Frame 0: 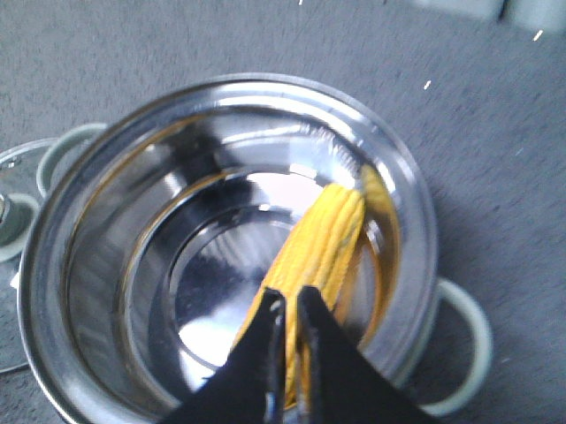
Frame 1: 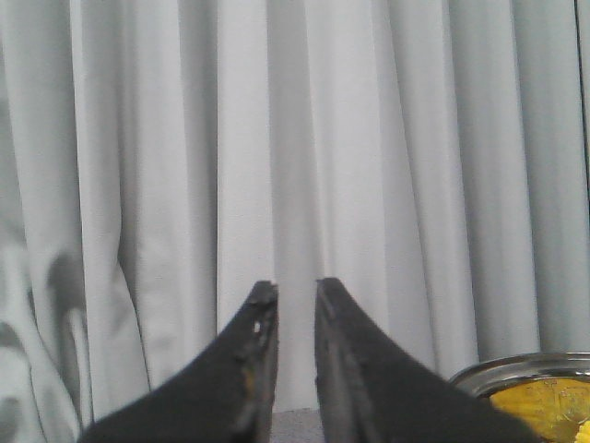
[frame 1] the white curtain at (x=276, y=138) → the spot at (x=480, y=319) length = 452 millimeters
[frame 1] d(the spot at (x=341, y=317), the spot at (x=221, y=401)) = 35 millimeters
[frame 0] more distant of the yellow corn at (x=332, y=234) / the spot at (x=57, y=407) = the yellow corn at (x=332, y=234)
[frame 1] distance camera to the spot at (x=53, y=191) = 584 millimeters
